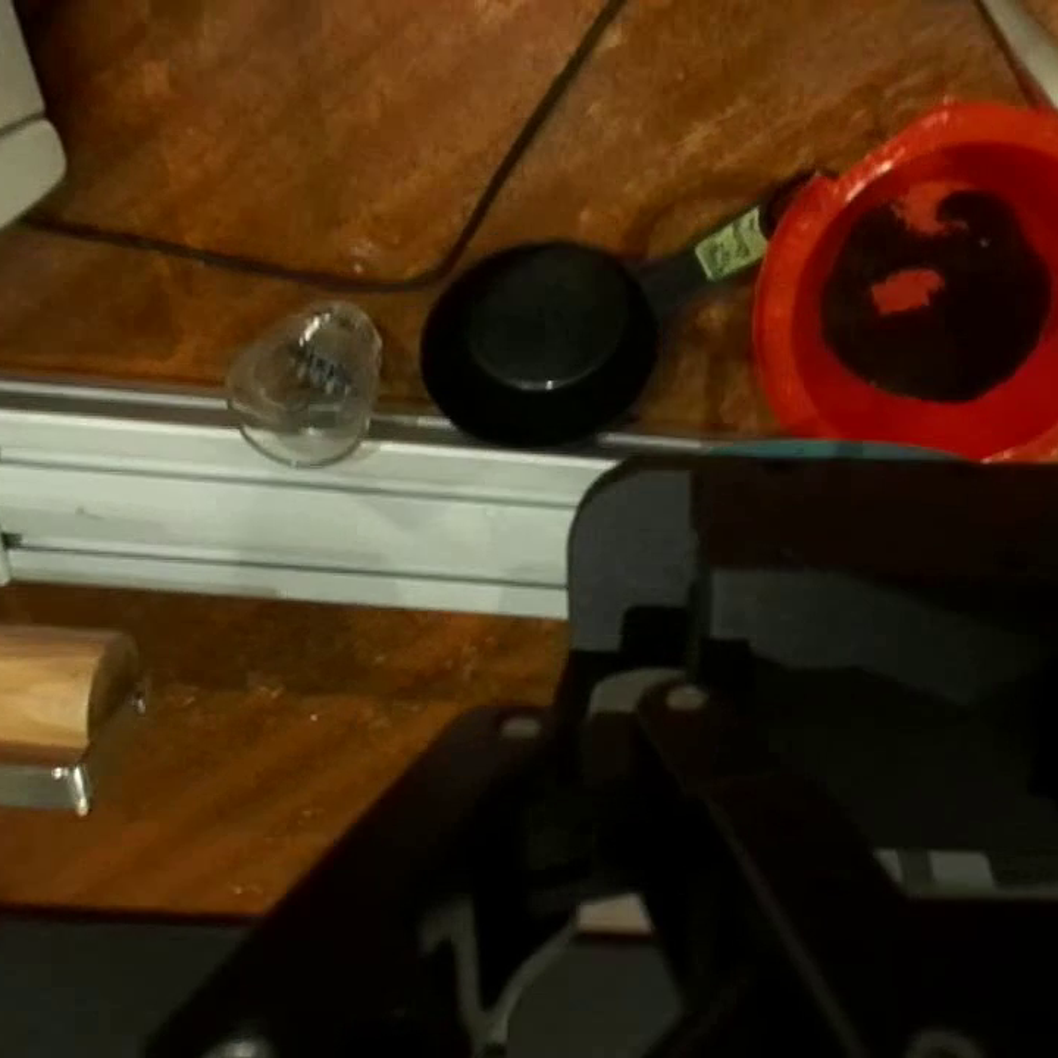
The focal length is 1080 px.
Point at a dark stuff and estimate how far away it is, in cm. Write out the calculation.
Pixel: (933, 306)
Opposite edges: (936, 202), (936, 400)
Size in pixels = 400 - 202 = 198 px
Physical size ≈ 7.9 cm
Depth = focal length × physical size / size in pixels = 1080 × 7.9 / 198 = 43.1 cm
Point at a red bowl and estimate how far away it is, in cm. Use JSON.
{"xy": [1011, 152], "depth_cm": 37.6}
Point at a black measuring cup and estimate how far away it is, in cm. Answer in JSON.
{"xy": [541, 335], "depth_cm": 44.0}
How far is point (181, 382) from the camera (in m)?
0.45
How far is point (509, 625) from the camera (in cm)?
51.9
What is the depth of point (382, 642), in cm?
52.3
